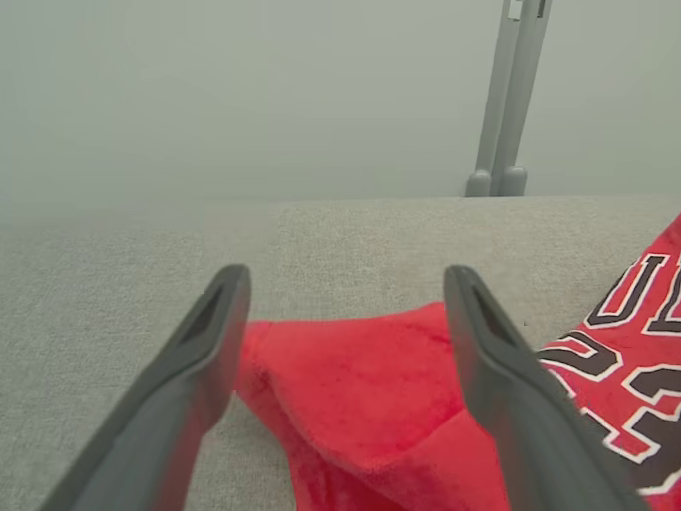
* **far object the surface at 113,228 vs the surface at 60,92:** the surface at 60,92
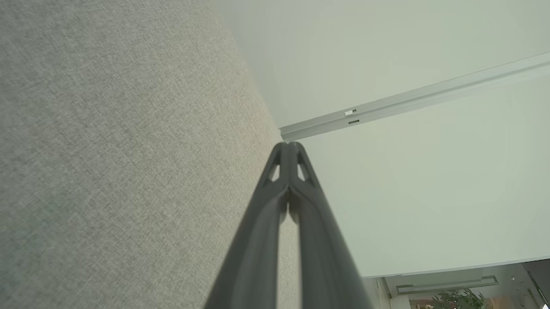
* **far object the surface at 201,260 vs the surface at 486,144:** the surface at 486,144
